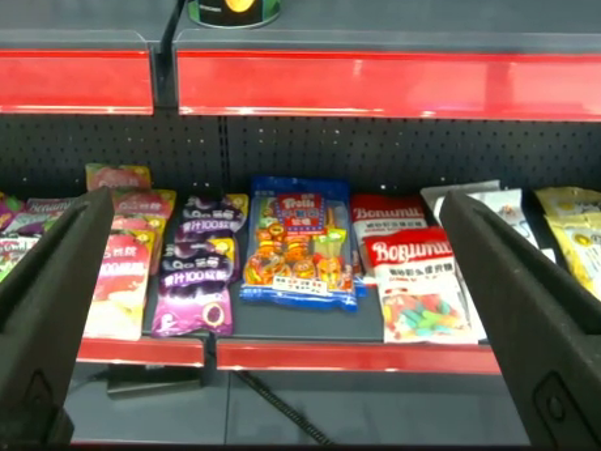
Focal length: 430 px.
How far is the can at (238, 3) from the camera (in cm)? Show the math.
Real size: about 6.3 cm
Edge pixels: (187, 3), (280, 3)
Apparent size = 280 - 187 = 93 px
Depth = focal length * real size / apparent size = 430 * 6.3 / 93 = 29.1 cm
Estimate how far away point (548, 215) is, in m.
0.695
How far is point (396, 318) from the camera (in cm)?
58.3
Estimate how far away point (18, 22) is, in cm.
30.1
